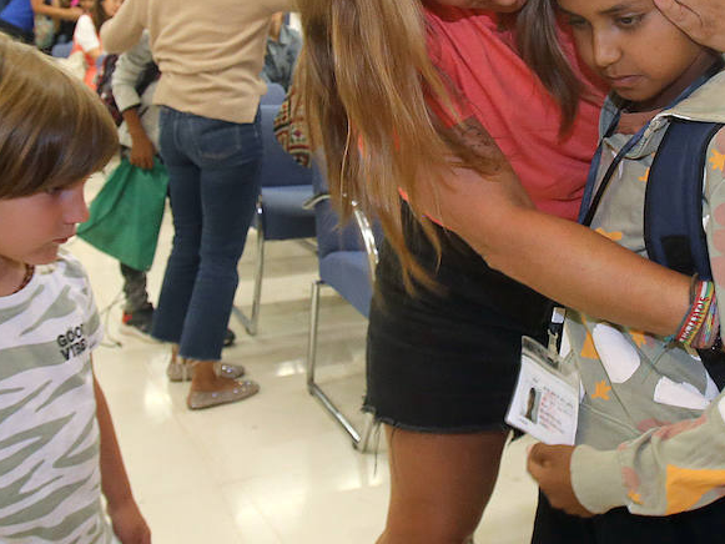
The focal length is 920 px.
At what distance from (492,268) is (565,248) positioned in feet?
0.88

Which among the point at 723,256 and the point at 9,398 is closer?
the point at 723,256

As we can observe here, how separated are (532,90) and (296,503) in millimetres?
1632

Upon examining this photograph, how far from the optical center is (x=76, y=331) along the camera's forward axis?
107cm

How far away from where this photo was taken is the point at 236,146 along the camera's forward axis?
265 cm

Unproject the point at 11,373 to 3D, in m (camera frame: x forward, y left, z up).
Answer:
(0.98, 0.37, -0.11)

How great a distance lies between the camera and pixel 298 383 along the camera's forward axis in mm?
3087

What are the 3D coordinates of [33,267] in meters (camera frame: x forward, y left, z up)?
(1.07, 0.38, 0.01)

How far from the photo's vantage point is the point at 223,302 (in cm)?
282

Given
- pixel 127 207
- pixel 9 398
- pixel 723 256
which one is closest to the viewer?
pixel 723 256

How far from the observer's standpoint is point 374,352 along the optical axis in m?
1.21

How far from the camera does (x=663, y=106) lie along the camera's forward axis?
0.89m

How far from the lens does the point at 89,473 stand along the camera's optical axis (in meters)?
1.08

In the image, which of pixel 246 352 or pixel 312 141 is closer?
pixel 312 141

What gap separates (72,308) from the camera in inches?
42.0

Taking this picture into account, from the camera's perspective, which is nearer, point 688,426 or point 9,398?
point 688,426

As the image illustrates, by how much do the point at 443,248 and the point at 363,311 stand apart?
1.45 metres

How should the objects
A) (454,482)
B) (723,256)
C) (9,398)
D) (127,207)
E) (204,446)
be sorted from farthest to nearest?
(127,207)
(204,446)
(454,482)
(9,398)
(723,256)

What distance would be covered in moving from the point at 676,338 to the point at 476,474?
0.46 m

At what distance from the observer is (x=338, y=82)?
90cm

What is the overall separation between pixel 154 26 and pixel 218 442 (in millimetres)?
1221

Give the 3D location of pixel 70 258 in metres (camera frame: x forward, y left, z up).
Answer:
(1.15, 0.36, 0.02)

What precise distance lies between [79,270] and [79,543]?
322mm
